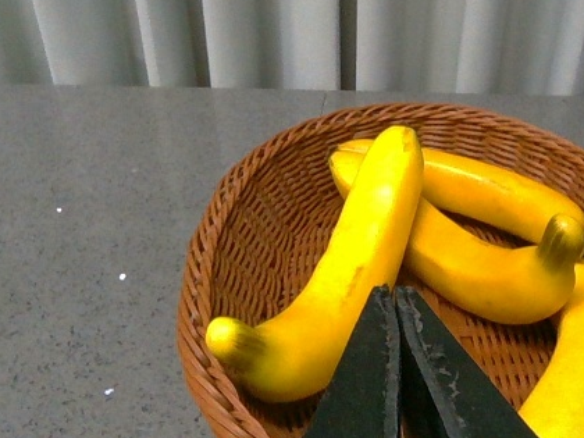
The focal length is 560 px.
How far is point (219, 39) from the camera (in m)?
0.64
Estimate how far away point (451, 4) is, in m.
0.63
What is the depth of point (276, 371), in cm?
23.4
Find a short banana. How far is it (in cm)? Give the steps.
Position in the image: (477, 189)
Opposite edges: (491, 224), (510, 171)
Size in pixels = √((510 - 491)² + (224 - 171)²) = 56 px
Actual size ≈ 3.9 cm
Distance = focal length × actual size / size in pixels = 560 × 3.9 / 56 = 39.0 cm
